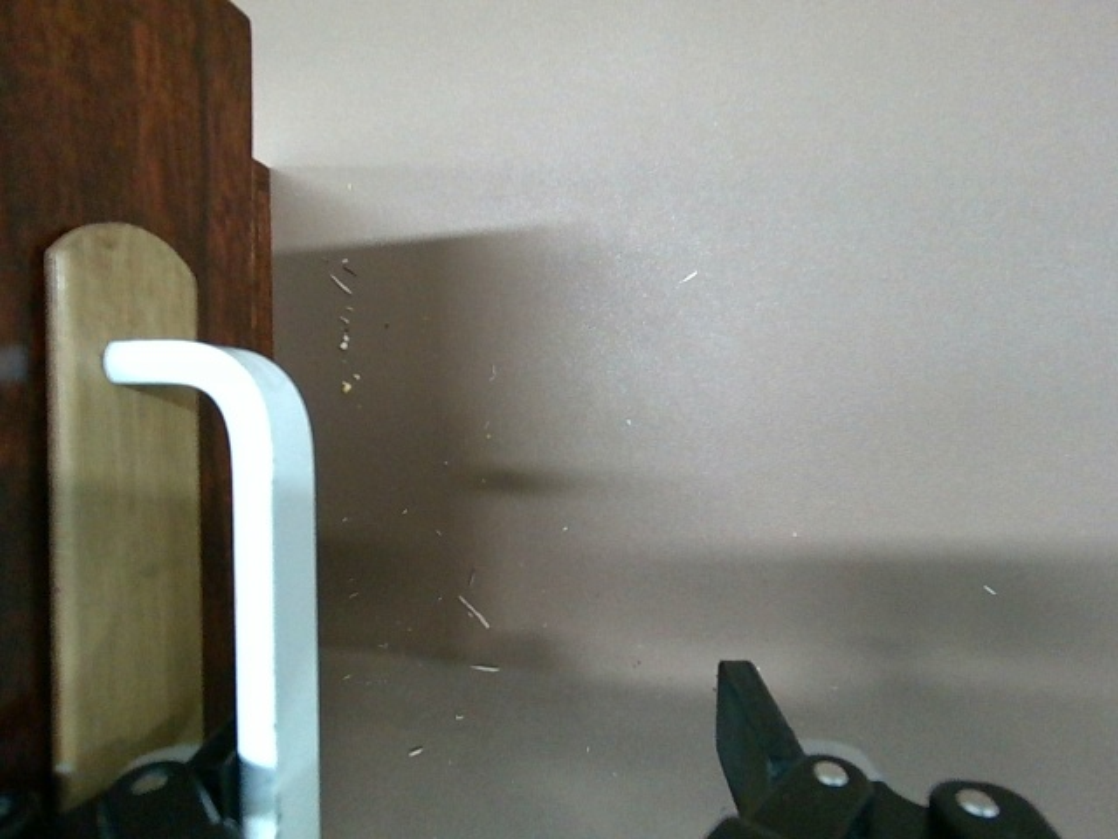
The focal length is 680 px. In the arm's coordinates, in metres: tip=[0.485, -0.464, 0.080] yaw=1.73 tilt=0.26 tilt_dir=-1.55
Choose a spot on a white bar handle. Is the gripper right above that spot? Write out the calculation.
White bar handle: at (257, 401)
Going straight down, the gripper lands at: (598, 581)
Offset right in the picture ≈ -0.024 m
Offset up in the picture ≈ 0.070 m
Picture right, in the arm's axes = (cos(yaw), sin(yaw)) = (cos(1.73), sin(1.73)) = (-0.159, 0.987)
Picture up, in the arm's axes = (-sin(yaw), cos(yaw)) = (-0.987, -0.159)
Move = offset right × picture right + offset up × picture up = -0.024 × (-0.159, 0.987) + 0.070 × (-0.987, -0.159) = (-0.065, -0.035) m
Target = tip + move = (0.485, -0.464) + (-0.065, -0.035) = (0.420, -0.499) m
Length of the move = √((-0.065)² + (-0.035)²) = 0.074 m
Lined up (within 0.02 m)? 0.074 ≥ 0.02, so no
